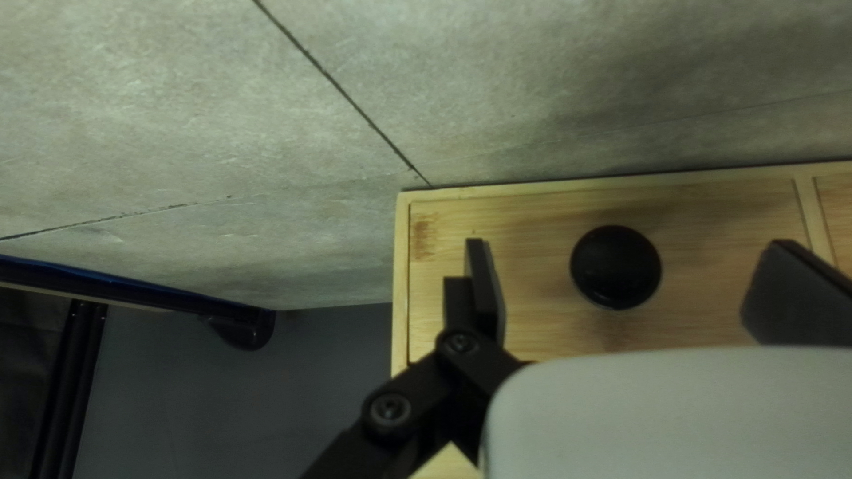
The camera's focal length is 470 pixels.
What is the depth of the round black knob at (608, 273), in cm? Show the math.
True span ≈ 3.0 cm
Endpoints: (586, 297), (645, 237)
Span in the image = √((645 − 586)² + (297 − 237)²) = 84 px
Depth = focal length × true span / span in the image = 470 × 3.0 / 84 = 16.8 cm
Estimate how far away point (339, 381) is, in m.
0.55
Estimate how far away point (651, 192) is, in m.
0.20
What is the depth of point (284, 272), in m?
0.39
